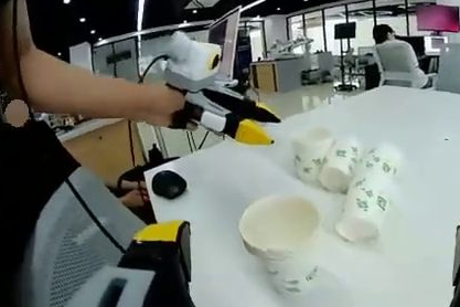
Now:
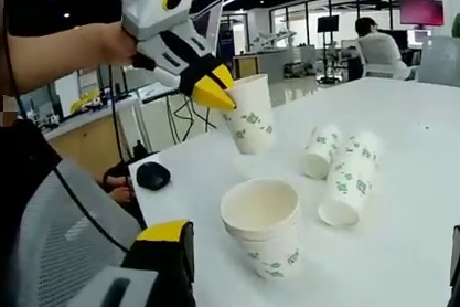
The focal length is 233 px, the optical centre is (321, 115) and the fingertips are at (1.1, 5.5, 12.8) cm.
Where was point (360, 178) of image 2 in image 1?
[380, 194]
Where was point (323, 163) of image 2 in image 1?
[343, 177]
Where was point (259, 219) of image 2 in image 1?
[279, 238]
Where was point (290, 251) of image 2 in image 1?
[309, 269]
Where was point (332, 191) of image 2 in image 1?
[352, 208]
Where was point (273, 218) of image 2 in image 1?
[292, 237]
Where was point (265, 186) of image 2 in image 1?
[285, 203]
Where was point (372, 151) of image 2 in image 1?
[392, 165]
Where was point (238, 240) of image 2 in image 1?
[258, 258]
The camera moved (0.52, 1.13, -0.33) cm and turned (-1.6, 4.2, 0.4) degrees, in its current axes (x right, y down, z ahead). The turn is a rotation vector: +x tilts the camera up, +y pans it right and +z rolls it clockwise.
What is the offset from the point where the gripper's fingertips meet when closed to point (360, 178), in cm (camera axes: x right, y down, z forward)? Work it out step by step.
Match in image 1: (380, 194)
Lens distortion: small
Without the rotation = (380, 194) rotated by (1.6, -4.2, -0.4) degrees = (362, 185)
Shift in y = 185 - 178 = 7 px, too small to triangulate
Depth ≈ 28.7 cm
Right of the camera ≈ 4.9 cm
Down from the camera ≈ 8.0 cm
Offset = (right, down, depth) - fingertips = (4.9, 8.0, 28.7) - (1.1, 5.5, 12.8) = (3.8, 2.5, 15.9) cm
If I closed now, would that point be between the fingertips? no
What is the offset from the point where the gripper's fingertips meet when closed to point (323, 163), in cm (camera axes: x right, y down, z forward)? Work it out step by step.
Match in image 1: (343, 177)
Lens distortion: small
Without the rotation = (343, 177) rotated by (1.6, -4.2, -0.4) degrees = (326, 170)
Shift in y = 170 - 163 = 7 px, too small to triangulate
Depth ≈ 36.9 cm
Right of the camera ≈ 0.4 cm
Down from the camera ≈ 7.8 cm
Offset = (right, down, depth) - fingertips = (0.4, 7.8, 36.9) - (1.1, 5.5, 12.8) = (-0.7, 2.3, 24.1) cm
If I closed now, would that point be between the fingertips? no
